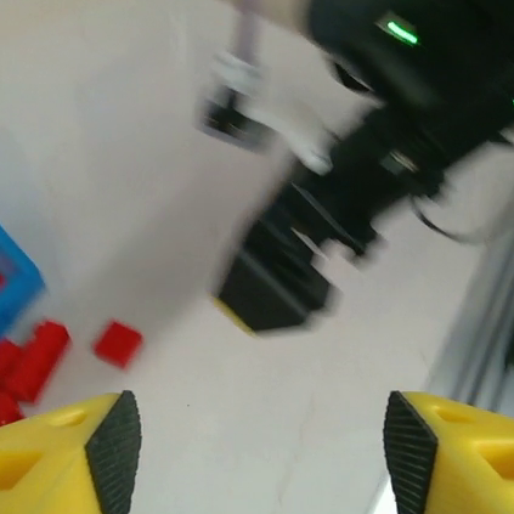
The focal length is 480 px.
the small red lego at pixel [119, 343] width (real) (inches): 1.3
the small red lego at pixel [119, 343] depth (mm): 411
